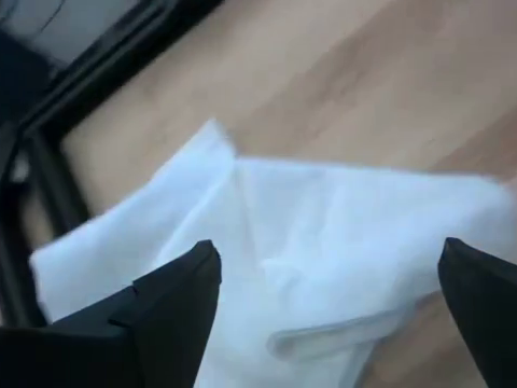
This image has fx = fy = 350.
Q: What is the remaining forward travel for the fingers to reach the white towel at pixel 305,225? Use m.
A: 0.100 metres
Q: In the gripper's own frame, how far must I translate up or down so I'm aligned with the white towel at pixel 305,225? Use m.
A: 0.035 metres down
